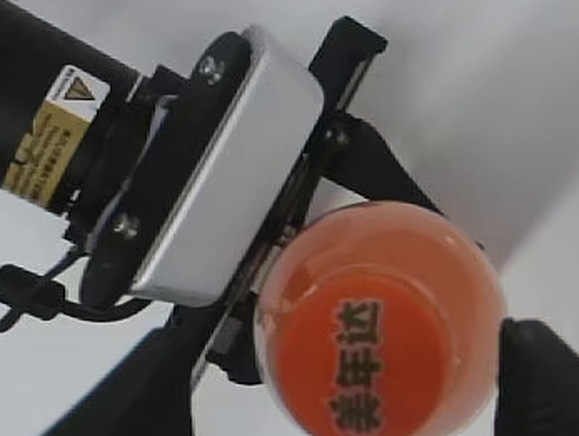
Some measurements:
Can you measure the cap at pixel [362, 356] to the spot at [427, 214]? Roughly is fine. The spot at [427, 214] lies at a distance from the cap at pixel [362, 356] of about 3 inches.
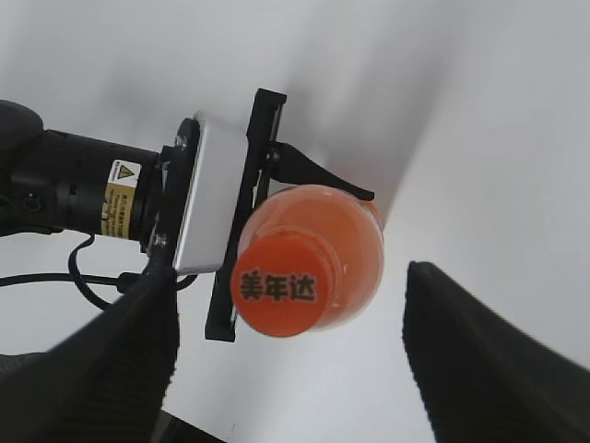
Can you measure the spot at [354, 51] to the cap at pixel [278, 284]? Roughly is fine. The cap at pixel [278, 284] lies at a distance from the spot at [354, 51] of about 11 inches.
